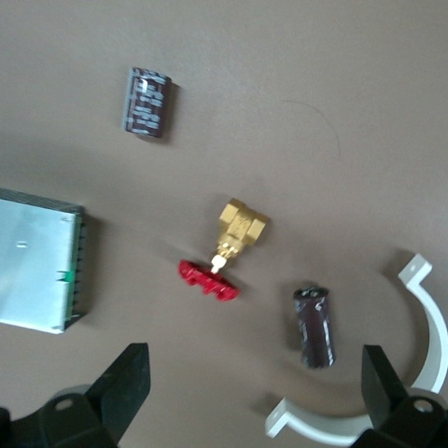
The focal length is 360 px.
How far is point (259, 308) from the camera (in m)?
0.317
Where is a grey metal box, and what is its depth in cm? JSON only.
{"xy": [28, 271], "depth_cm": 27.4}
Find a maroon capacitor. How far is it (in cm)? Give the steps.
Location: (315, 327)
Endpoints: (309, 287), (318, 367)
Apparent span = √((318 − 309)² + (367 − 287)²) = 81 px
True span ≈ 6.6 cm
Depth = focal length × true span ÷ apparent span = 360 × 6.6 ÷ 81 = 29.3 cm
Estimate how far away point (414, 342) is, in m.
0.319
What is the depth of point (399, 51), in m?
0.279
